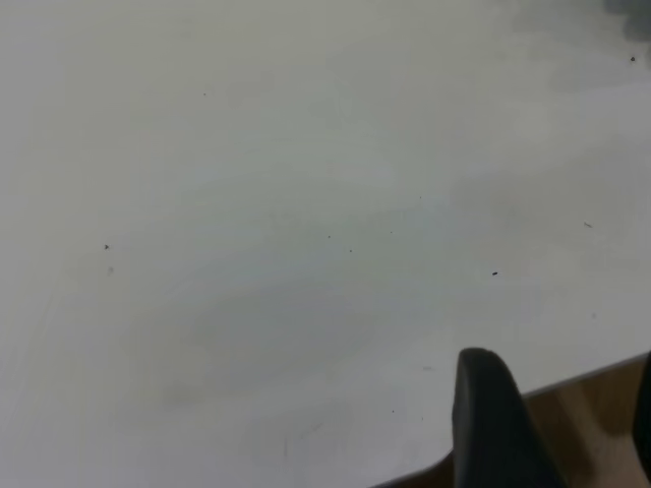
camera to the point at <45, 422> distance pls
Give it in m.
0.377 m
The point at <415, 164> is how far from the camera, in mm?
478 mm
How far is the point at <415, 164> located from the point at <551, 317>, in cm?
15.1 cm
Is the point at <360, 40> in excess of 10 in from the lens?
Yes
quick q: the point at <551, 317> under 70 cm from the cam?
Yes
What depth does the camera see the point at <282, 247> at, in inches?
17.2 in
